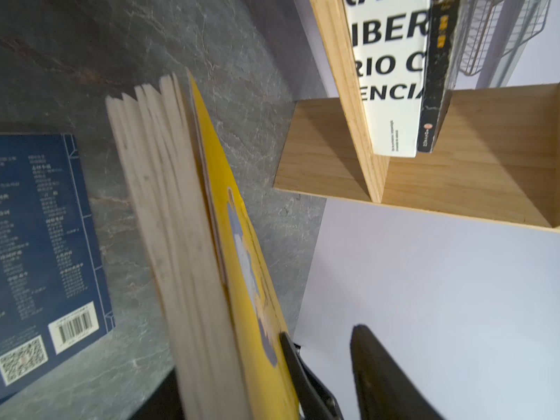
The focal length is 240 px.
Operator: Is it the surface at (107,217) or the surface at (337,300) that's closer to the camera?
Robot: Should be the surface at (107,217).
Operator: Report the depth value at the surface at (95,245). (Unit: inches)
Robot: Maybe 8.9 inches.
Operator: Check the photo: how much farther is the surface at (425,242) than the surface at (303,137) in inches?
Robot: 8.8 inches behind.
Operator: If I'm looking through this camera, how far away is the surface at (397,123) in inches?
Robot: 7.9 inches or so.
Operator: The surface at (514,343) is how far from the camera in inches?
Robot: I'd estimate 23.5 inches.
